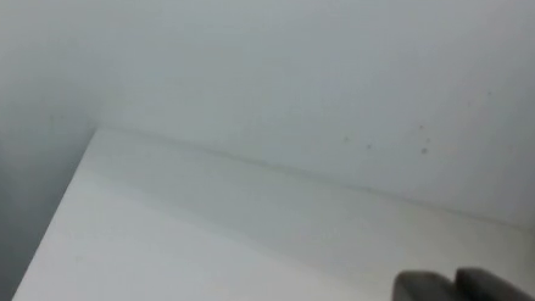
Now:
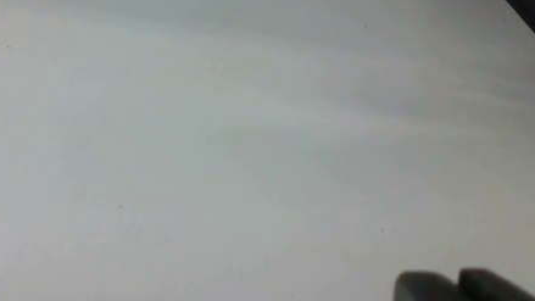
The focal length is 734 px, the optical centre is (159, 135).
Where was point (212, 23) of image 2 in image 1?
[299, 255]
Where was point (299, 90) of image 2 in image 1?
out of view
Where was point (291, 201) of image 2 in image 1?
out of view
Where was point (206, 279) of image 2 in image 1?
out of view
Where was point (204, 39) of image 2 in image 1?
[289, 268]
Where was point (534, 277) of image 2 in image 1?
out of view
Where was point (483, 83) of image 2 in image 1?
out of view
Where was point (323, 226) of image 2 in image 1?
out of view
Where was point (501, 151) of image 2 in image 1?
out of view
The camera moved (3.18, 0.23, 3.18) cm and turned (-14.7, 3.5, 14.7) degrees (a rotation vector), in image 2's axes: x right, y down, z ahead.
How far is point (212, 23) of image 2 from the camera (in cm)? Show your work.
Match in image 1: (299, 255)
Lens distortion: small
Corrected for the turn = (299, 255) rotated by (14.7, -3.5, -14.7) degrees = (254, 34)
Shift in x = 254 - 212 = 42 px
Pixels from centre = 254 - 159 = 95 px
Depth = (focal length * move right - pixels from centre * move ahead) / shift = (734 * 3.18 - 95 * 3.18) / 42 = (2334.12 - 302.1) / 42 = 2032.02 / 42 = 48.4 cm
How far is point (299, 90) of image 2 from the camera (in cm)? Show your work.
Match in image 1: out of view, so can't triangulate
Estimated depth: about 43.1 cm
